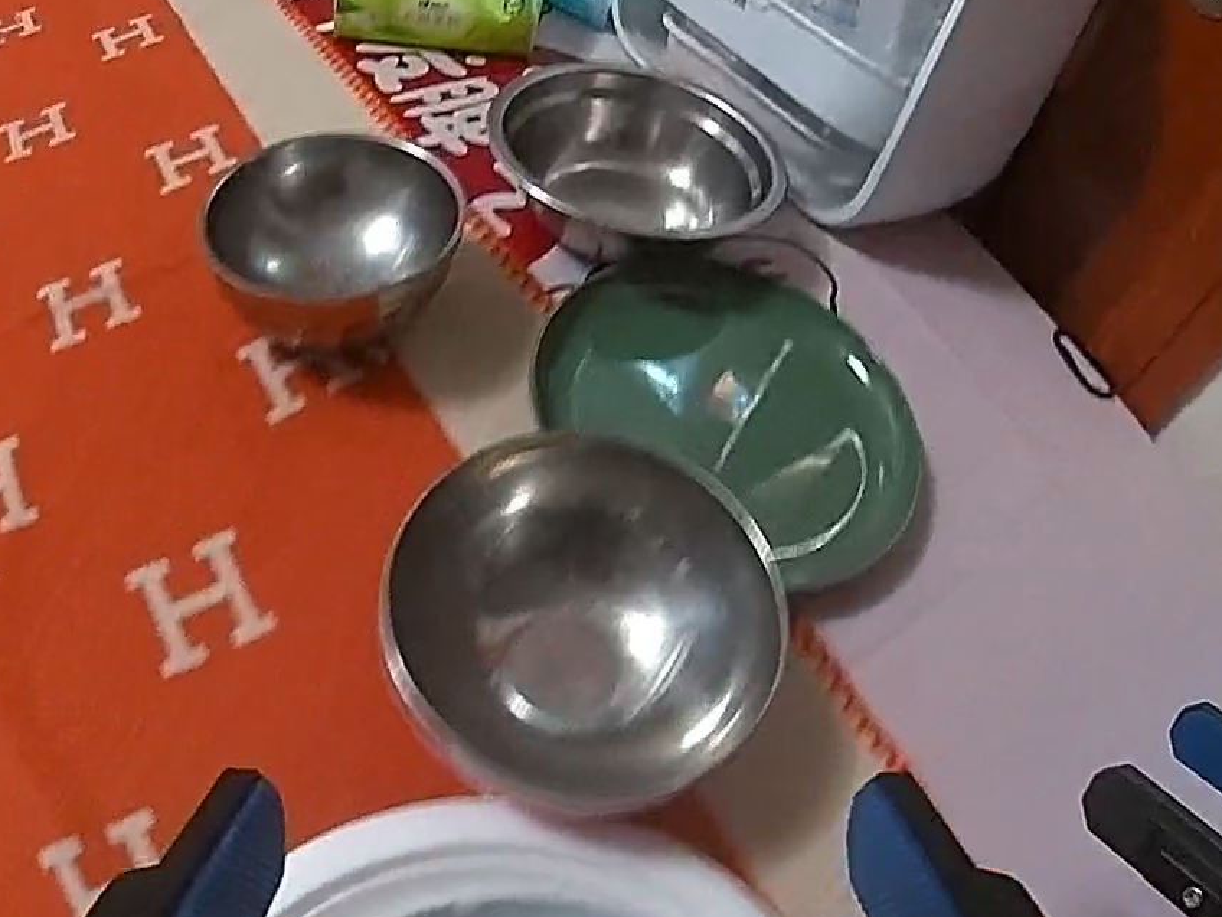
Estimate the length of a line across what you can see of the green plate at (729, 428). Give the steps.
Real size ≈ 18.1 cm
Edges: (572, 292), (915, 520)
Size in pixels = √((915 - 572)² + (520 - 292)²) = 412 px
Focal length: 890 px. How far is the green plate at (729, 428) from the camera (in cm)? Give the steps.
Distance from the camera = focal length · real size / size in pixels = 890 · 18.1 / 412 = 39.1 cm
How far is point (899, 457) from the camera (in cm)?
37.4
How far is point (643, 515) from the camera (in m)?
0.290
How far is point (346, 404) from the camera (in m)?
0.357
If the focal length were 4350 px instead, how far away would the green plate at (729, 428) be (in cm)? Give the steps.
Distance from the camera = focal length · real size / size in pixels = 4350 · 18.1 / 412 = 191.1 cm
